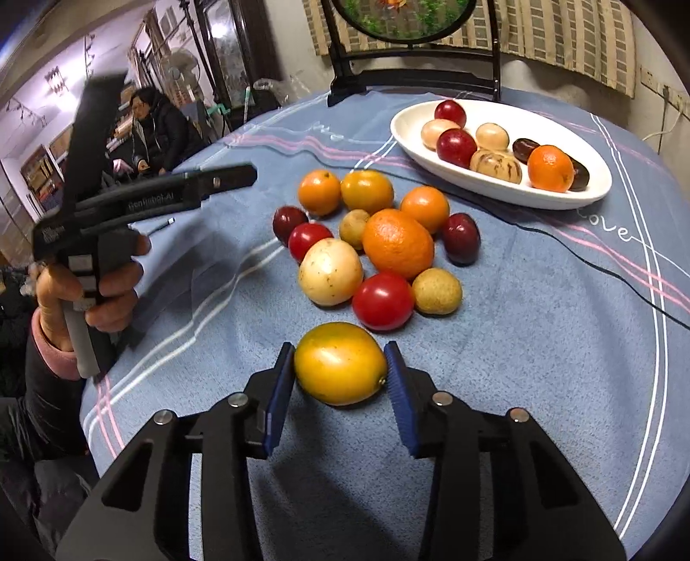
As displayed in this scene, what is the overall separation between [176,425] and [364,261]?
0.483 ft

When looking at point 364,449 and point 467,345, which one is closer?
point 364,449

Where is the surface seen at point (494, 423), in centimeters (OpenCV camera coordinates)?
(4.7, 4.4, 6.3)

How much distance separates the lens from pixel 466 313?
5.37 inches

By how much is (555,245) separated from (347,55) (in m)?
0.574

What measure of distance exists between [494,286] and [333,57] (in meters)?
0.580

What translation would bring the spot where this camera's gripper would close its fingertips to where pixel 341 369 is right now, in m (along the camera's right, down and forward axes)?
(-0.001, -0.002, -0.028)

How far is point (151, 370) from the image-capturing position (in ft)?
0.466

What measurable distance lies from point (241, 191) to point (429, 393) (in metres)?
0.287

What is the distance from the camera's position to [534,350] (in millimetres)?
110

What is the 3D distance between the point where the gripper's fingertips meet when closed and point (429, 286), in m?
0.056

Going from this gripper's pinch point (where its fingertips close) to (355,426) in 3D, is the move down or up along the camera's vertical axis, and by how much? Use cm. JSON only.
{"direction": "down", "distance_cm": 3.1}

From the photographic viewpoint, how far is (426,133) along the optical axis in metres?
0.236

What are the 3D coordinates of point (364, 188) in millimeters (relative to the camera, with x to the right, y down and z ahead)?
(17, -69, 187)

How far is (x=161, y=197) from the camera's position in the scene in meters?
0.108

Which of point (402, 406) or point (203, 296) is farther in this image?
point (203, 296)

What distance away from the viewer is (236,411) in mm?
70

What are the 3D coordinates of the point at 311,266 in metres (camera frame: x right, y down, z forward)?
(-0.017, -0.008, 0.143)

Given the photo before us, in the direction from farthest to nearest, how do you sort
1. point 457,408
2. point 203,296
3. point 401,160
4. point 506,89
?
point 506,89, point 401,160, point 203,296, point 457,408

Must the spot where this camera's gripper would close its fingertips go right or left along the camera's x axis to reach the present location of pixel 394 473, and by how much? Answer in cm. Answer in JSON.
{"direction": "right", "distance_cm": 2.2}

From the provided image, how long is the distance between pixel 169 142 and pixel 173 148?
6.7 centimetres

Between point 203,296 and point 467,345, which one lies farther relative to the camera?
point 203,296

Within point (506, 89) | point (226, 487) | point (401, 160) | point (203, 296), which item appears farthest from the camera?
point (506, 89)

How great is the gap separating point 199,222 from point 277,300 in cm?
16.9

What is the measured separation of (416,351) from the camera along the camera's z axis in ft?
0.417

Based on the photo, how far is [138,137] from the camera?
1.118 metres

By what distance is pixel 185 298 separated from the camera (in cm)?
18.7
